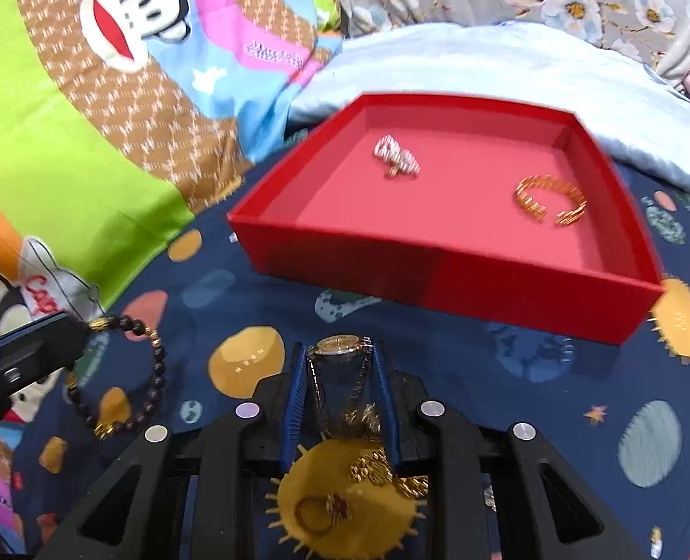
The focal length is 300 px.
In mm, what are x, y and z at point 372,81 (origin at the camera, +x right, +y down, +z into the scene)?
(38, -274, 356)

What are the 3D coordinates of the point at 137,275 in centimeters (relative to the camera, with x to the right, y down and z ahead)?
(-19.5, -0.4, 23.9)

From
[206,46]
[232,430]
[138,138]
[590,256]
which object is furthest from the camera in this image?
[206,46]

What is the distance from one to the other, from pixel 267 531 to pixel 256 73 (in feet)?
1.688

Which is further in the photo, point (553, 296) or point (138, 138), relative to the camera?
point (138, 138)

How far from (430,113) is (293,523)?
35.9 cm

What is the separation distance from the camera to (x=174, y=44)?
29.6 centimetres

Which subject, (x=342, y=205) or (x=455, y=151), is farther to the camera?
(x=455, y=151)

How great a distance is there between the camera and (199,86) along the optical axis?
342 millimetres

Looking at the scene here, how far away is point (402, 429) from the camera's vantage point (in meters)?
0.073

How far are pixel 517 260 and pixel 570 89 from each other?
17.14 inches

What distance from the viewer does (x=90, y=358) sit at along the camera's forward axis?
180mm

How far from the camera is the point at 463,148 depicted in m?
0.265

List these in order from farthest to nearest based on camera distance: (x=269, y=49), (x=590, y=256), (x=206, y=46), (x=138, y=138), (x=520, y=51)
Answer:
(x=520, y=51) > (x=269, y=49) > (x=206, y=46) > (x=138, y=138) > (x=590, y=256)

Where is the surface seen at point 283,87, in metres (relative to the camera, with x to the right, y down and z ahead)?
(-0.088, -0.279, 0.373)

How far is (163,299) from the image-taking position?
0.205 m

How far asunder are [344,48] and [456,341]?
77.2cm

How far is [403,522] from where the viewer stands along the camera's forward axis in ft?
0.318

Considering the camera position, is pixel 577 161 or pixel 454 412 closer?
pixel 454 412

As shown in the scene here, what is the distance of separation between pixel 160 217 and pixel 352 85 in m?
0.297

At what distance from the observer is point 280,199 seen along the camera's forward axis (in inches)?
8.27

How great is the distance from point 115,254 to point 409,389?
0.277 meters

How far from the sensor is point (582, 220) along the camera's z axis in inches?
7.02
